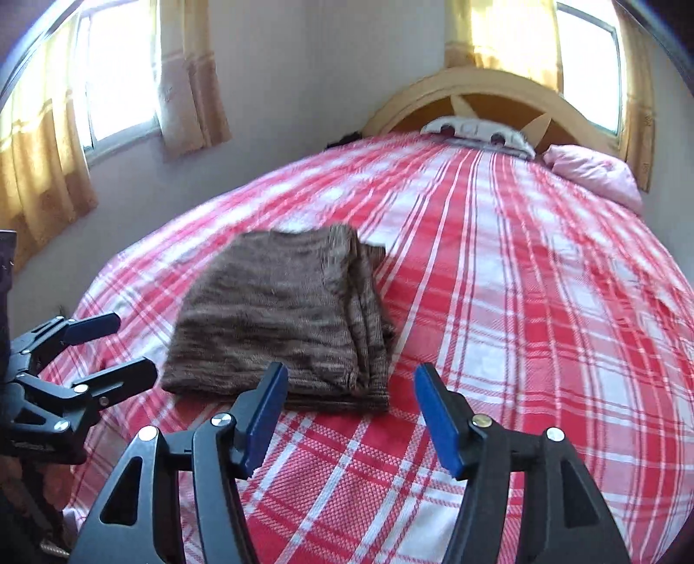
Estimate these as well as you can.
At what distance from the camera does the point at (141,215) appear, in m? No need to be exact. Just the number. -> 1.00
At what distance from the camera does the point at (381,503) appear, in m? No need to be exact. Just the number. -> 0.14
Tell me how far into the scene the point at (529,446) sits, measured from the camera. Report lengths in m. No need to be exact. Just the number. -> 0.06
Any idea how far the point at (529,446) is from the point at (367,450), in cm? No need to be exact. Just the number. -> 14
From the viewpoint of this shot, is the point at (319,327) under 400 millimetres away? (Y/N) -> Y
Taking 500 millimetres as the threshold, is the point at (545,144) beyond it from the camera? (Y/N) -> Y
